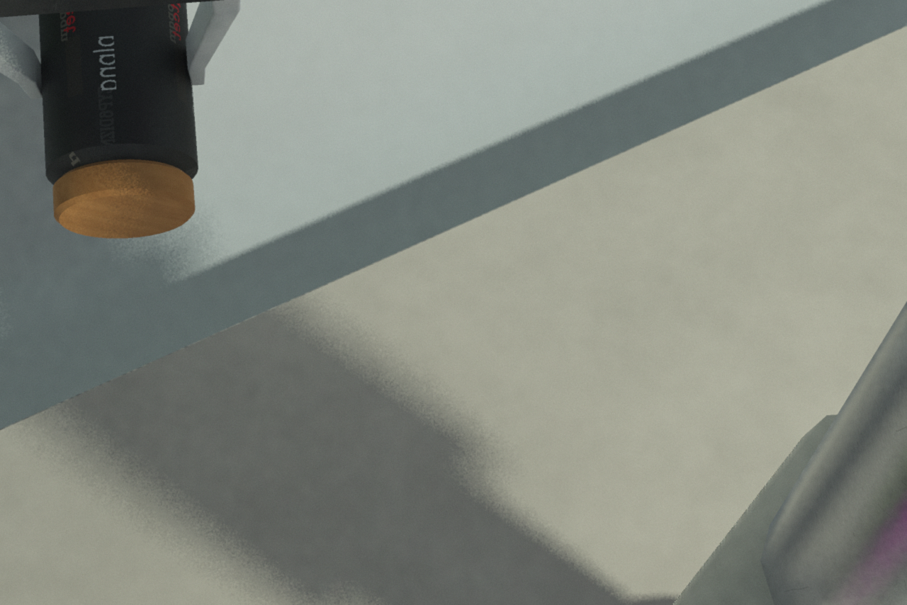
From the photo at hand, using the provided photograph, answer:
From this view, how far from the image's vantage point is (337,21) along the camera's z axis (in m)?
0.848

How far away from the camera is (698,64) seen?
1.066m

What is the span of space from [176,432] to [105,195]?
239 mm

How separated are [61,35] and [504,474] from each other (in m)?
0.327

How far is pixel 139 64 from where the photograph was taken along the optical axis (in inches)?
24.90

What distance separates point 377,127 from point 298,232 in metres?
0.089

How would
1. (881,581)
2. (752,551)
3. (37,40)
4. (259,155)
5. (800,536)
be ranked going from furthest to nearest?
(259,155) > (37,40) > (752,551) > (800,536) > (881,581)

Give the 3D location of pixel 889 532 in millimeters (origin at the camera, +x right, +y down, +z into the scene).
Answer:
(120, 63, 432)

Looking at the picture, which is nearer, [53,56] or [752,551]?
[752,551]

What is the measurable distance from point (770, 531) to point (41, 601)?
0.400m

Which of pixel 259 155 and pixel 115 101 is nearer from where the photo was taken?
pixel 115 101

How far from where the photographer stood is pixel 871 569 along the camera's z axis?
0.451m

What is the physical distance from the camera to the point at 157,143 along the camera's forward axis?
626mm

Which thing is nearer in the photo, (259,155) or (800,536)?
(800,536)

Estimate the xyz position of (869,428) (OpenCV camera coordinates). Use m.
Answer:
(0.113, 0.034, 0.427)

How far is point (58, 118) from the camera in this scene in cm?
63.0

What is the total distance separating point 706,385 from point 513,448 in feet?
0.371

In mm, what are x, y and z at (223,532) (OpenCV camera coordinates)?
(-117, 117, 798)

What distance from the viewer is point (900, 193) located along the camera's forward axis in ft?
3.036

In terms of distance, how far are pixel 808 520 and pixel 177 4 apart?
34.4 cm

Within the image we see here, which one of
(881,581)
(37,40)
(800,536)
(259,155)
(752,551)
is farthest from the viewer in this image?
(259,155)

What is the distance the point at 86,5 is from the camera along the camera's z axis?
55.1 cm

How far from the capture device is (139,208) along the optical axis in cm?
63.6
